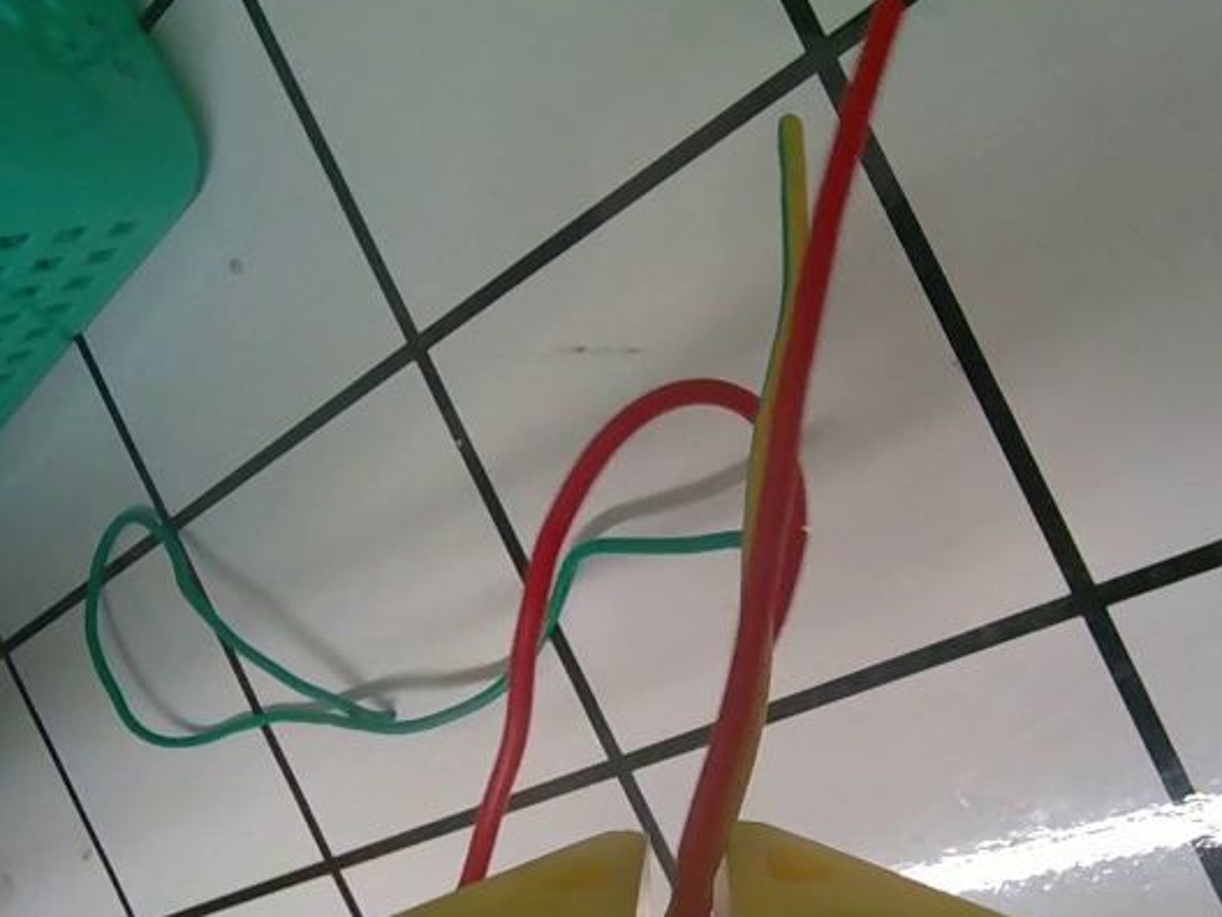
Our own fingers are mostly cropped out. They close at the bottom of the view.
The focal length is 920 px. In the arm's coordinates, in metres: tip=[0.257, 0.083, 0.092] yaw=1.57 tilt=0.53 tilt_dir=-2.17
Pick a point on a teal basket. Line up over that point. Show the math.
Teal basket: pixel (59, 133)
Where the gripper would land: (879, 649)
Gap right in the image ≈ -0.144 m
Gap up in the image ≈ 0.097 m
Image right, in the arm's axes = (cos(yaw), sin(yaw)) = (cos(1.57), sin(1.57)) = (0.001, 1.000)
Image up, in the arm's axes = (-sin(yaw), cos(yaw)) = (-1.000, 0.001)
Move = gap right * image right + gap up * image up = -0.144 * (0.001, 1.000) + 0.097 * (-1.000, 0.001) = (-0.097, -0.144) m
New position = tip + move = (0.257, 0.083) + (-0.097, -0.144) = (0.160, -0.061) m
Length of the move = sqrt((-0.097)^2 + (-0.144)^2) = 0.174 m
Lined up to begin with (within 0.02 m)? 0.174 >= 0.02, so no
